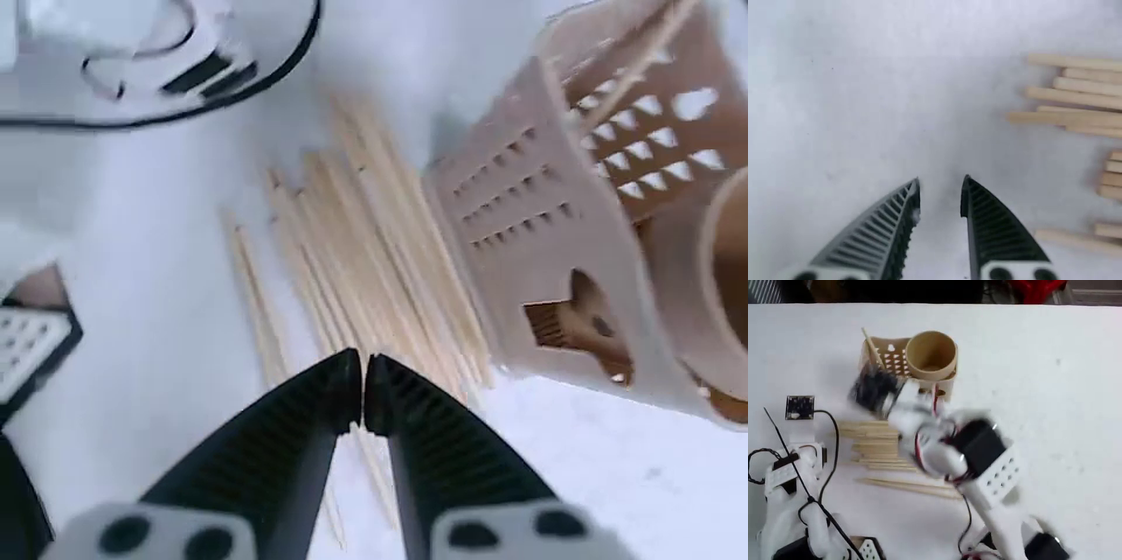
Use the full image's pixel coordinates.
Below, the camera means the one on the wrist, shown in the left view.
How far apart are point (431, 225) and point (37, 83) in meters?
0.233

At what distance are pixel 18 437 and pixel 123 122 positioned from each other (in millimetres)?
176

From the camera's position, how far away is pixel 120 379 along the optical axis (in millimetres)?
280

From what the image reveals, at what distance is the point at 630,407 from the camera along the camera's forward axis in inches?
13.26

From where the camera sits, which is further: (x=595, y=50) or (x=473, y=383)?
(x=473, y=383)

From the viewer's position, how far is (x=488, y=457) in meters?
0.095

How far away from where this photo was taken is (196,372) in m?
0.288

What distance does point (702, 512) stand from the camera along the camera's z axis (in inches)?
13.48

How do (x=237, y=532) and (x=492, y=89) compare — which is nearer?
(x=237, y=532)

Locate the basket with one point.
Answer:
(550,221)

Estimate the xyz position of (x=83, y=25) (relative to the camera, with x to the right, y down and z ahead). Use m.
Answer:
(-0.169, -0.143, 0.295)

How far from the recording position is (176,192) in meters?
0.295

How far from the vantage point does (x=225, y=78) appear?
30.8 cm

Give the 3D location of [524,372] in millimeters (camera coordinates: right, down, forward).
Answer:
(81, 53, 306)

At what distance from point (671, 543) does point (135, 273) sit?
365mm

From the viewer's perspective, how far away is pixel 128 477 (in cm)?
27.7

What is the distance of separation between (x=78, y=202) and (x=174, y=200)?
0.048 metres

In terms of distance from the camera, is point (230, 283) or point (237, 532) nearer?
point (237, 532)
